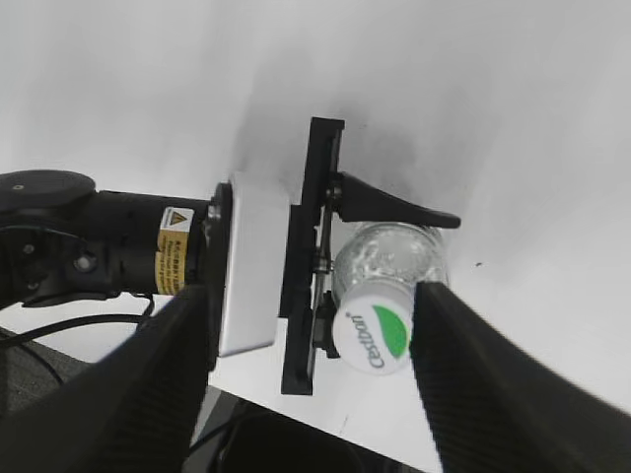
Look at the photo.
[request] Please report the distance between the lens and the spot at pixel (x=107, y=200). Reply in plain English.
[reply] 10.0 inches or so.
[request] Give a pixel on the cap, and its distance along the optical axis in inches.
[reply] (x=375, y=338), 6.9 inches
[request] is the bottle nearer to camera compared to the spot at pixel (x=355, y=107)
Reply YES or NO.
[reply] YES
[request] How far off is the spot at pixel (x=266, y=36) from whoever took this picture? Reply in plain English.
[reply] 14.0 inches.
